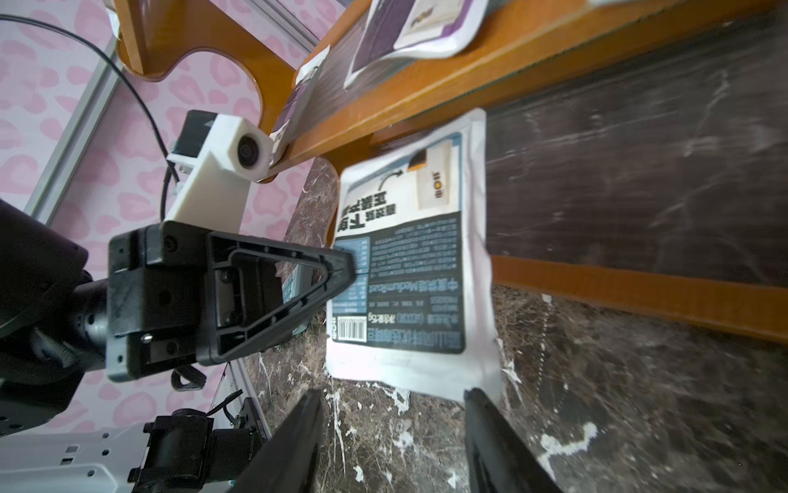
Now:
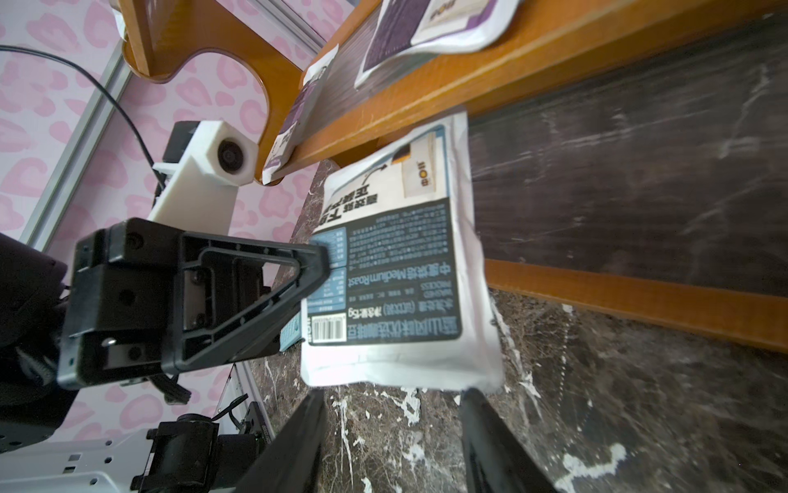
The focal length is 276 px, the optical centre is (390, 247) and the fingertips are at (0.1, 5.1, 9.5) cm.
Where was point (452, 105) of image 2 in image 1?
[430, 106]
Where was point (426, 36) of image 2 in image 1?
[407, 41]
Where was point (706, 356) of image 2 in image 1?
[668, 339]
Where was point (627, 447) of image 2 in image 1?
[598, 425]
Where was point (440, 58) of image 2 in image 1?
[420, 63]
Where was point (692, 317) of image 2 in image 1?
[657, 304]
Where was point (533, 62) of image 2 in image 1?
[498, 68]
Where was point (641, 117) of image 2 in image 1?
[616, 118]
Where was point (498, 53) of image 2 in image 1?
[468, 59]
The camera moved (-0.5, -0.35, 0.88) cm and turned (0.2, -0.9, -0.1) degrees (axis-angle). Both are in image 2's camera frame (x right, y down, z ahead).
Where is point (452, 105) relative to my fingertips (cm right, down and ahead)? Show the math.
Match in image 1: (430, 106)
Lens distortion: small
Without the rotation = (430, 106) rotated by (-0.2, 0.9, 0.1) degrees = (435, 107)
Disparity in x = 435 - 452 = -17 px
Pixels from centre = 435 - 390 = 45 px
Depth = (focal length * move right - pixels from centre * move ahead) / disparity = (276 * (-0.5) - 45 * 0.88) / (-17) = (-138 - 39.6) / (-17) = -177.6 / (-17) = 10.4 cm
Right of the camera ~ 2.3 cm
Down from the camera ~ -5.0 cm
Offset = (right, down, depth) - fingertips = (2.3, -5.0, 10.4) - (0.1, 5.1, 9.5) = (2.2, -10.1, 0.9) cm
Between the fingers? no
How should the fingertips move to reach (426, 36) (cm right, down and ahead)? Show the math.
Match in image 1: (407, 41)
Lens distortion: small
Without the rotation = (407, 41) rotated by (-0.2, 0.9, 0.1) degrees = (412, 42)
Disparity in x = 412 - 426 = -14 px
Pixels from centre = 412 - 390 = 22 px
Depth = (focal length * move right - pixels from centre * move ahead) / disparity = (276 * (-0.5) - 22 * 0.88) / (-14) = (-138 - 19.36) / (-14) = -157.36 / (-14) = 11.2 cm
Right of the camera ~ 1.4 cm
Down from the camera ~ -8.0 cm
Offset = (right, down, depth) - fingertips = (1.4, -8.0, 11.2) - (0.1, 5.1, 9.5) = (1.3, -13.1, 1.7) cm
Between the fingers? no
